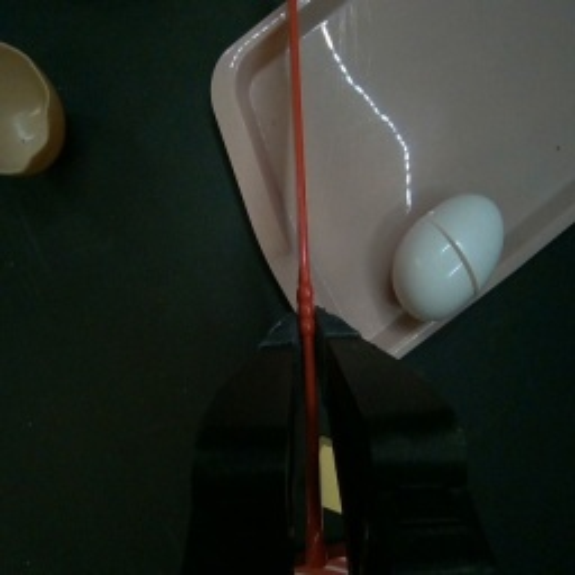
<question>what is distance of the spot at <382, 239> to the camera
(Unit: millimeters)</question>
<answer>192</answer>
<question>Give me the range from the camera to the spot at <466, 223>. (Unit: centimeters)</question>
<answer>16.2</answer>
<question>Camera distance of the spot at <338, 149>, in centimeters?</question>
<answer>19.1</answer>
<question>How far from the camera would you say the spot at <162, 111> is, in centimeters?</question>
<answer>18.8</answer>
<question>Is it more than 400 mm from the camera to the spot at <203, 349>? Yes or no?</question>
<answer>no</answer>
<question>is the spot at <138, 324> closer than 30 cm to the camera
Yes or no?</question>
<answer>yes</answer>
